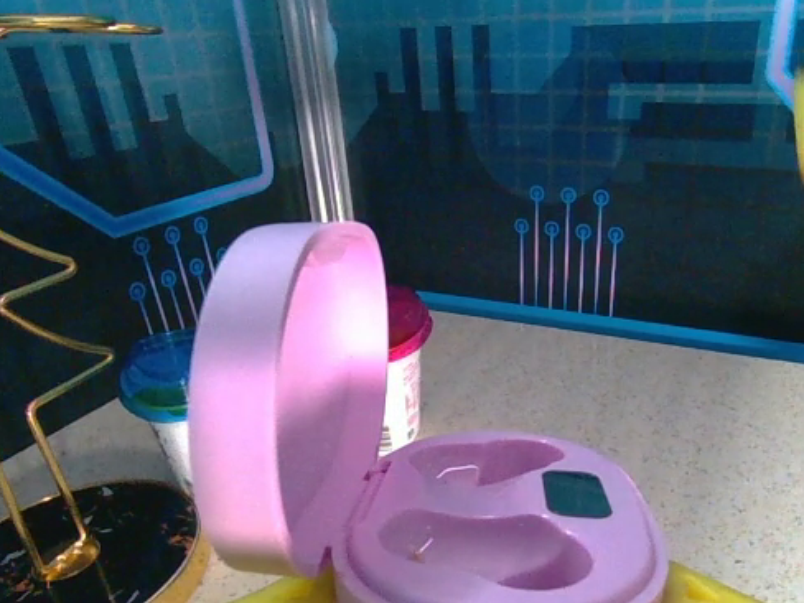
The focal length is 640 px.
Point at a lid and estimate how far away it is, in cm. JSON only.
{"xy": [262, 463], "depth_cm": 6.4}
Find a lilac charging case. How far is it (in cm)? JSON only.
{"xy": [496, 559], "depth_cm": 7.7}
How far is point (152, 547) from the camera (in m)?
0.389
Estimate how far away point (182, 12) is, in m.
0.597
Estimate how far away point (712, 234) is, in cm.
65.7
